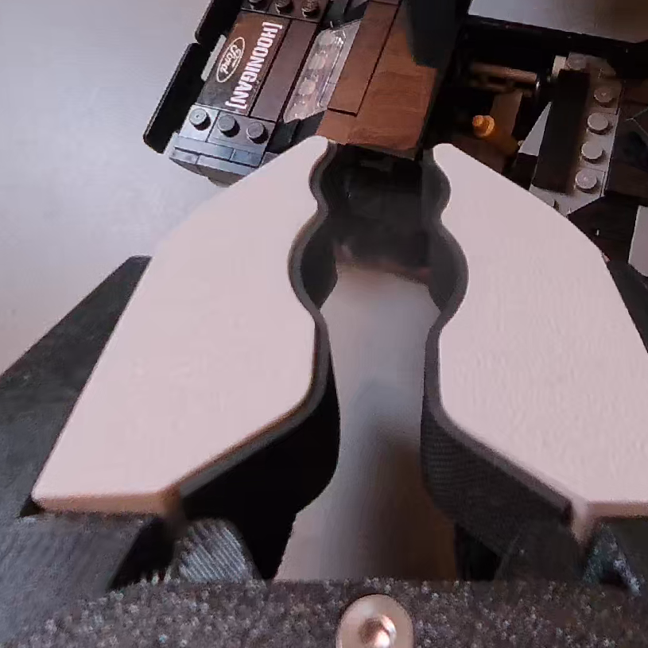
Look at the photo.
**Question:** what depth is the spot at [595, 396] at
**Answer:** Close to 74mm.

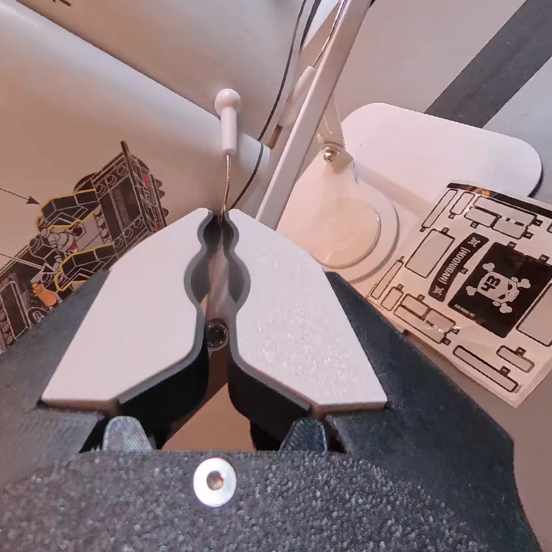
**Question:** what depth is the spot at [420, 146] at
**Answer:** Close to 289mm.

